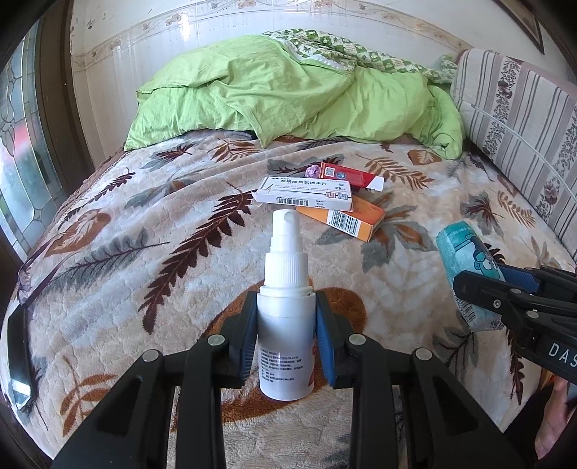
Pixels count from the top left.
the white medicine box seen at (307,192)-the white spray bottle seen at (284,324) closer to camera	The white spray bottle.
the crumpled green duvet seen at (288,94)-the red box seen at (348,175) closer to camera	The red box.
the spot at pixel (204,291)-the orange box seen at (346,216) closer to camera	The spot at pixel (204,291).
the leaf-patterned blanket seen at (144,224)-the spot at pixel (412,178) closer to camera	The leaf-patterned blanket seen at (144,224).
